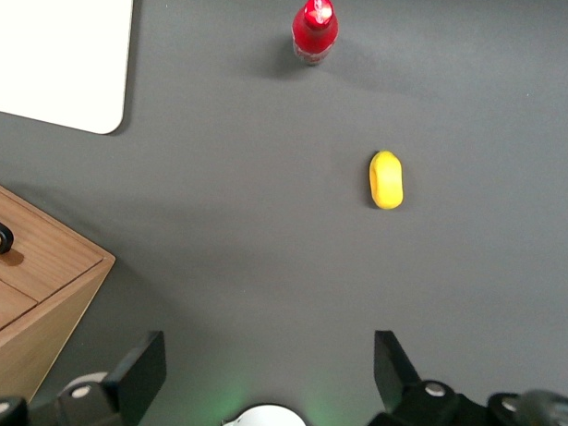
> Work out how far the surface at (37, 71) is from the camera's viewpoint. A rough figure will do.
51cm
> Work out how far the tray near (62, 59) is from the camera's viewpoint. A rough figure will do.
51cm
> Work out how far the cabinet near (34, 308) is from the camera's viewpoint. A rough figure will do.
42cm
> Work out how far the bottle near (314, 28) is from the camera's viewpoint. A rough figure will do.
33cm
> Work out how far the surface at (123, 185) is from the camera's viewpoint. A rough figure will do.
56cm
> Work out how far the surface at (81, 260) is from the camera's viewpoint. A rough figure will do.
53cm
